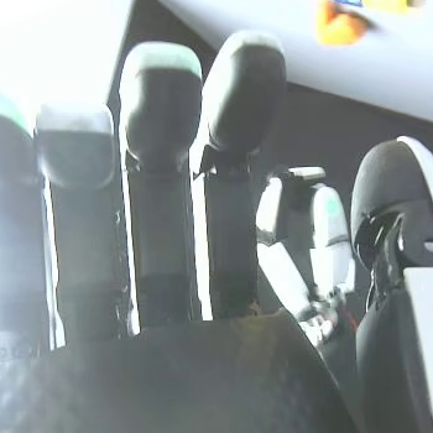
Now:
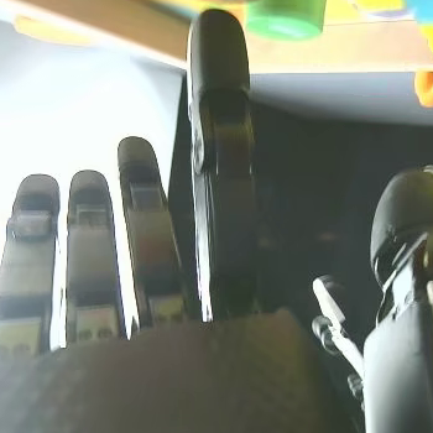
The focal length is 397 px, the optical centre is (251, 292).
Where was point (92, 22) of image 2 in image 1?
out of view
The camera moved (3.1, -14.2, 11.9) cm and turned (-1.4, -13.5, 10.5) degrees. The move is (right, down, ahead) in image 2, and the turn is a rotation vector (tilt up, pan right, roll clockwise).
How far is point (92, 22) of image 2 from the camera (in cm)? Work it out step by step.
In image 1: out of view, so can't triangulate
Depth ≈ 19.4 cm
